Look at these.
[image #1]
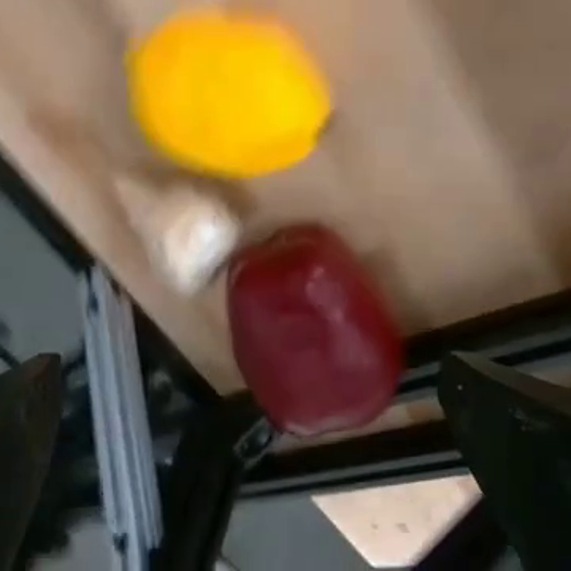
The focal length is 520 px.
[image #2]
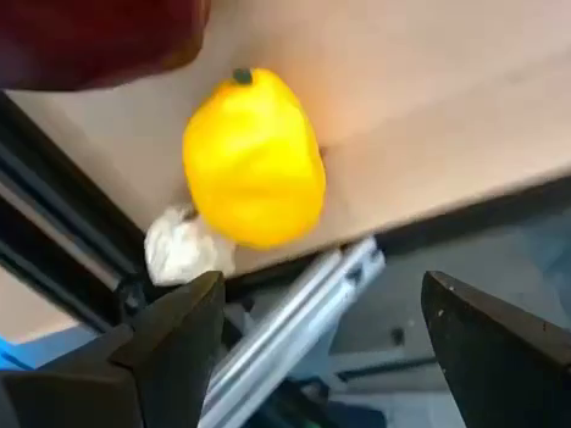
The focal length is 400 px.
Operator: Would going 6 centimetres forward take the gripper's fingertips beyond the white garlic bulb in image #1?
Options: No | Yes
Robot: No
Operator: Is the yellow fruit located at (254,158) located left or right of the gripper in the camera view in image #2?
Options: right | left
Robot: left
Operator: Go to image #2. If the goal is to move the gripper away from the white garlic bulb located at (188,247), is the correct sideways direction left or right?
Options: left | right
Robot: right
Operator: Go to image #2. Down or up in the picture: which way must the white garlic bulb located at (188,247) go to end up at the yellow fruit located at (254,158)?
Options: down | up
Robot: up
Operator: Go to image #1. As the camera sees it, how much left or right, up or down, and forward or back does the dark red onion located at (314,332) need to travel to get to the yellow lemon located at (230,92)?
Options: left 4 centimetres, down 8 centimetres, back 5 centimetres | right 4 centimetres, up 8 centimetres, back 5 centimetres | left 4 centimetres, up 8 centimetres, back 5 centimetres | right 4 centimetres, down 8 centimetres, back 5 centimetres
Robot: left 4 centimetres, up 8 centimetres, back 5 centimetres
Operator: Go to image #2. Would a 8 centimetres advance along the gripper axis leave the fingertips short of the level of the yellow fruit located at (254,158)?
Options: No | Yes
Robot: No
